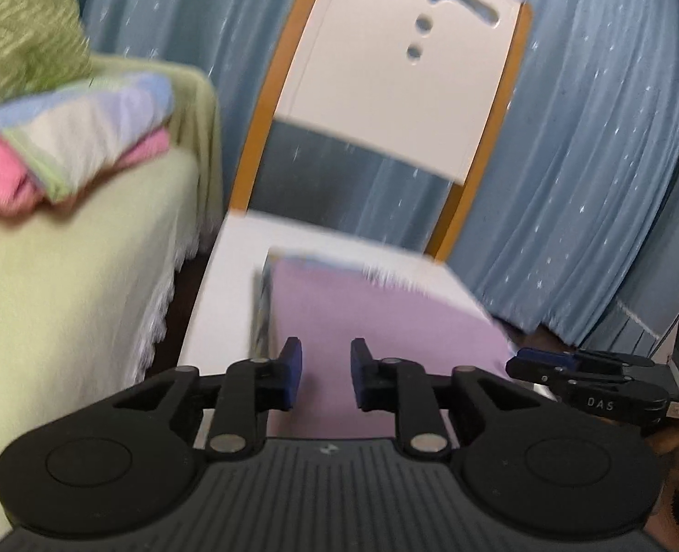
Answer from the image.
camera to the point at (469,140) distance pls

48.4 centimetres

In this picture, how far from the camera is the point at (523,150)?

94.7 centimetres

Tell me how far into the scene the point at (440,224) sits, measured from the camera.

56.5 centimetres

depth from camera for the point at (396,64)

41.0 centimetres

